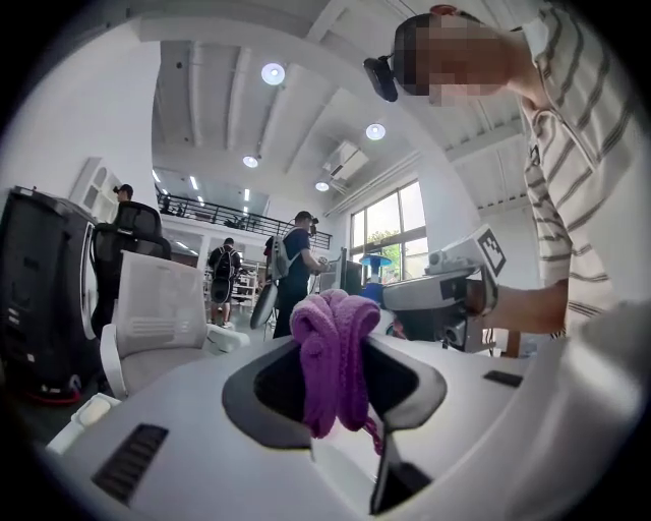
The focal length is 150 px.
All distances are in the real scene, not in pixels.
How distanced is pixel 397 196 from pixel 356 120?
2.712 meters

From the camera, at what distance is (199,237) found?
4.414 m

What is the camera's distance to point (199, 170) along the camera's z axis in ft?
14.578

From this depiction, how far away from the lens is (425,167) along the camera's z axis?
11.001 feet

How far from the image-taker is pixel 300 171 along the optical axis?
5856mm

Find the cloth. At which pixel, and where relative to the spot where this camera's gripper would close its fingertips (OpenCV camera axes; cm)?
(334,356), offset (-0.5, 0.0, -3.4)

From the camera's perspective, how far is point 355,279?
1.730 metres

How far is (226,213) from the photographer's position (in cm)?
506.1

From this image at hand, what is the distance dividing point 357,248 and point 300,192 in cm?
344.0

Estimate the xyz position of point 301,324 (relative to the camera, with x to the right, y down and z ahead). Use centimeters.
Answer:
(-1.5, 3.8, 8.5)

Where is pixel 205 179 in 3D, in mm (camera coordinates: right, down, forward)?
(-4893, -3187, 4811)

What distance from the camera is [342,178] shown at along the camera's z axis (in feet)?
18.538

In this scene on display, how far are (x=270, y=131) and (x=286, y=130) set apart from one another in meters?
0.559

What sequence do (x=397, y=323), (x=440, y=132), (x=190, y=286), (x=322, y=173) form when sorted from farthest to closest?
1. (x=322, y=173)
2. (x=440, y=132)
3. (x=190, y=286)
4. (x=397, y=323)

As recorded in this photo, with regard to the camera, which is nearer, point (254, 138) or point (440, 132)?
point (440, 132)

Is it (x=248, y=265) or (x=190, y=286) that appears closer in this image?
(x=190, y=286)

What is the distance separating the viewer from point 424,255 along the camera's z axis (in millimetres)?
3605

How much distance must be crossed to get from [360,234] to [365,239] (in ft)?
1.367
